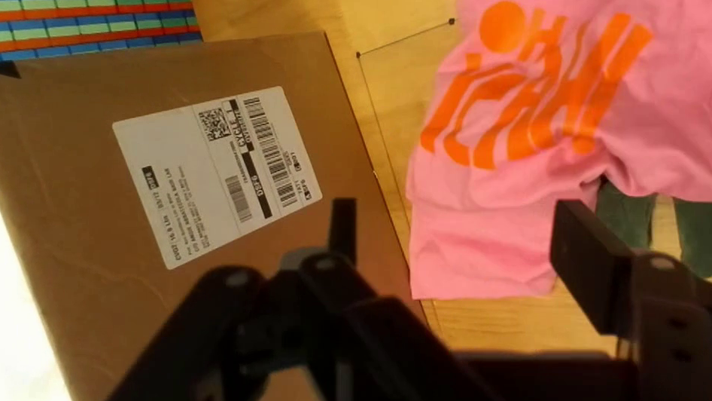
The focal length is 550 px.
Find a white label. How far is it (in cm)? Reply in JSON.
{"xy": [214, 152], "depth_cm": 40.2}
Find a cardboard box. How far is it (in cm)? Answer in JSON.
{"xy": [24, 114], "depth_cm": 31.7}
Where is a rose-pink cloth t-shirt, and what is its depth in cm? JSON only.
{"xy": [640, 68], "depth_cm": 30.9}
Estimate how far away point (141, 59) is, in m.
0.381
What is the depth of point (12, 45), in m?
0.754
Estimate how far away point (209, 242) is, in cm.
38.0
